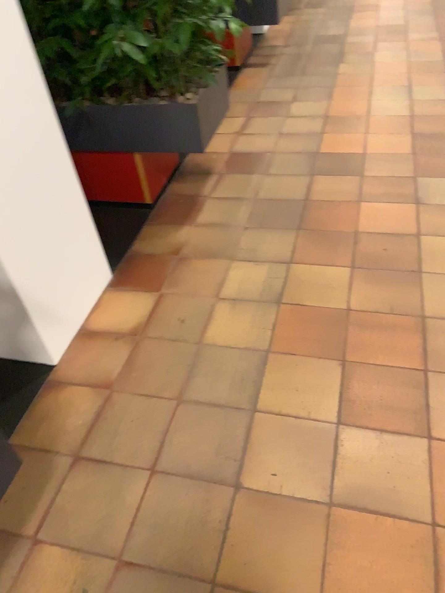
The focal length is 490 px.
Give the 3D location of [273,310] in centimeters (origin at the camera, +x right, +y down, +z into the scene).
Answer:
(20, 8, 187)

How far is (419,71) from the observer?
3.55m

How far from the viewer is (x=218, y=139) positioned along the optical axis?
3.04 metres

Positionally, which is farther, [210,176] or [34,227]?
[210,176]

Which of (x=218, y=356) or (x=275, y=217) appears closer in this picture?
(x=218, y=356)

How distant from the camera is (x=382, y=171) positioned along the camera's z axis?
2549 millimetres

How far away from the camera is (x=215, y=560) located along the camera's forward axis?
1.23 m

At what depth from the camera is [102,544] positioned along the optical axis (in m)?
1.29

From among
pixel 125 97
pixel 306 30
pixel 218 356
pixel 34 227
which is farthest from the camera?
pixel 306 30

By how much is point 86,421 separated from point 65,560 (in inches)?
16.4

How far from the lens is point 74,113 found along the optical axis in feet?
7.01

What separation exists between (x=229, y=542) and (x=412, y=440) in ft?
1.92

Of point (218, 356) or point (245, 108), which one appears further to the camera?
point (245, 108)

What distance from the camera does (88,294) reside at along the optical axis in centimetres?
193

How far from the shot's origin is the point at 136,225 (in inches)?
95.4

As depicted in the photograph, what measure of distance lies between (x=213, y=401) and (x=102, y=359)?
0.46 metres

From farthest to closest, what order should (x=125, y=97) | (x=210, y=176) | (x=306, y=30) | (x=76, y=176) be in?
(x=306, y=30) → (x=210, y=176) → (x=76, y=176) → (x=125, y=97)

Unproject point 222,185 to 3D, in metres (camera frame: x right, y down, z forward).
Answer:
(0.01, -0.56, 2.61)

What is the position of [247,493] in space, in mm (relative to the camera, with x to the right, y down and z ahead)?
(72, 553, 1343)

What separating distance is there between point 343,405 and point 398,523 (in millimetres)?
370

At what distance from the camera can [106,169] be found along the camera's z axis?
245cm

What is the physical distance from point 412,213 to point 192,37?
49.2 inches

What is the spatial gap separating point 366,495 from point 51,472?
895 millimetres
